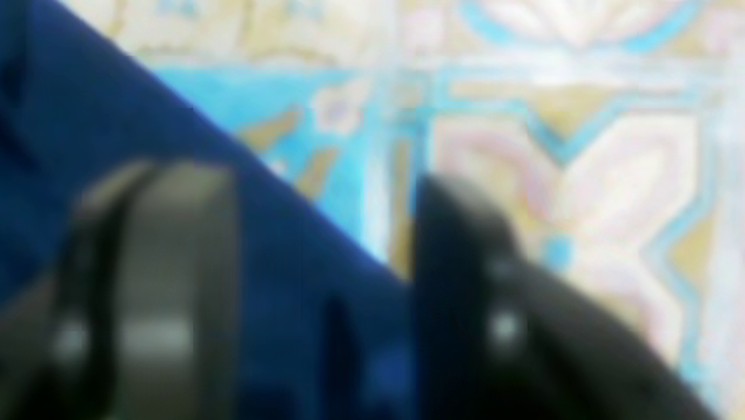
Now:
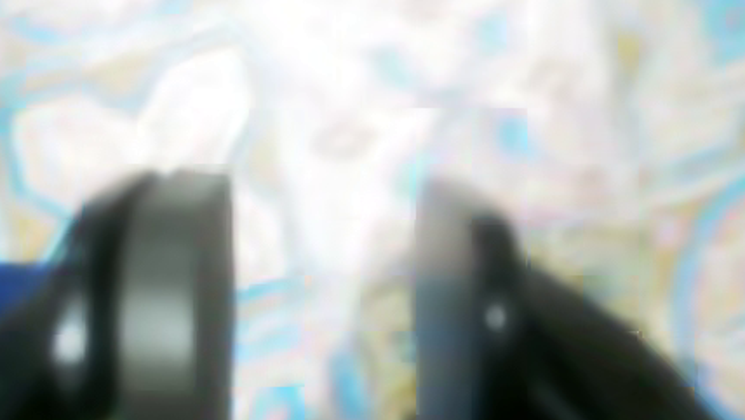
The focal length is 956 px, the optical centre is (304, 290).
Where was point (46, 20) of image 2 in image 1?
[501, 18]
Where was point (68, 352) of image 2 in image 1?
on the gripper
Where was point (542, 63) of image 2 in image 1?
out of view
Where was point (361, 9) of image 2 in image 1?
out of view
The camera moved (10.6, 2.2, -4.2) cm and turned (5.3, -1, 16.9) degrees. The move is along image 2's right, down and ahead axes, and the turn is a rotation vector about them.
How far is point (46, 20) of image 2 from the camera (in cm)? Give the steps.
Same point in image 1: (501, 18)
Lens distortion: small
Without the rotation = (501, 18) rotated by (-5.3, 1, -16.9) degrees = (440, 63)
Disparity in x = 440 - 46 = 394 px
Pixels from centre = 440 - 304 = 136 px
Depth = (focal length × move right - pixels from centre × move ahead) / disparity = (956 × 10.6 - 136 × (-4.2)) / 394 = (10133.6 - (-571.2)) / 394 = 10704.8 / 394 = 27.2 cm
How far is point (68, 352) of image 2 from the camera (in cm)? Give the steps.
Same point in image 1: it moves with the camera, so can't triangulate
Depth by eye ≈ 8.8 cm
